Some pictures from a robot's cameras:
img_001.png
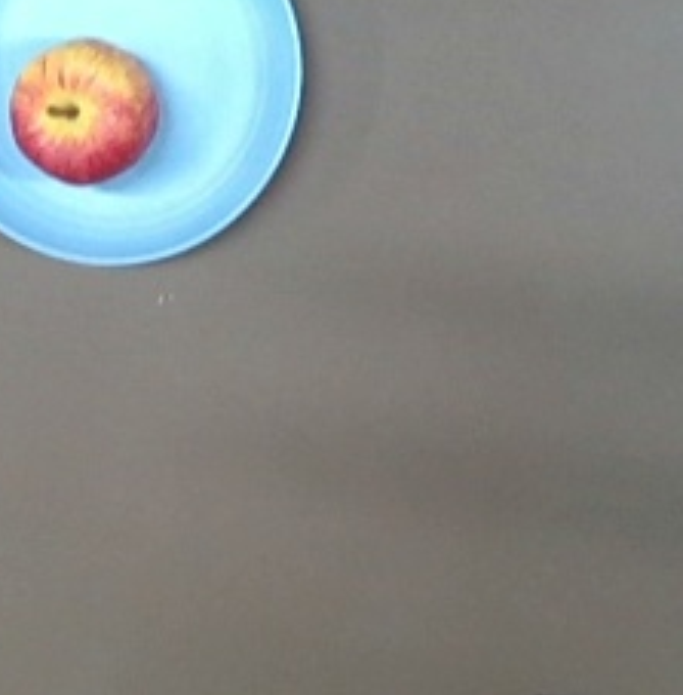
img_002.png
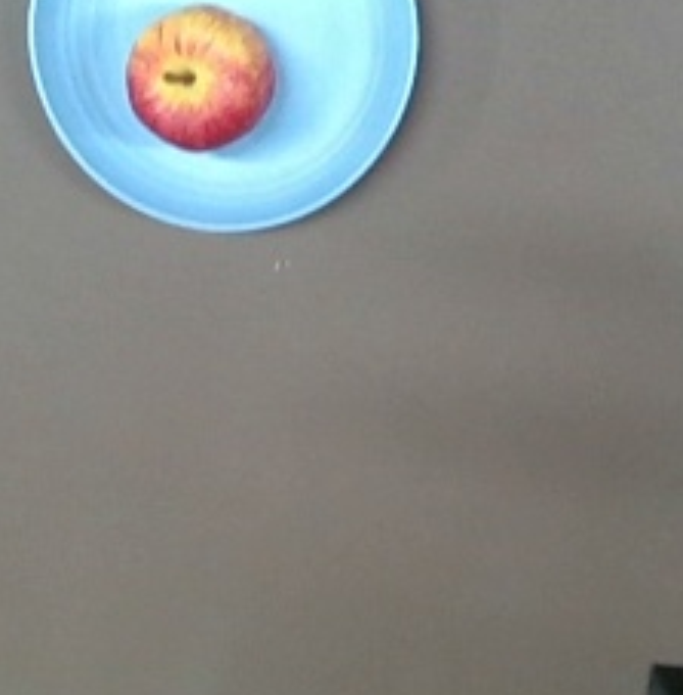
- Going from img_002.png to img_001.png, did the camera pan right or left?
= right
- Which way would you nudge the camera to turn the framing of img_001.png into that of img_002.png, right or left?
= left
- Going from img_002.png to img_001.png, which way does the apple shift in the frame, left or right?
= left
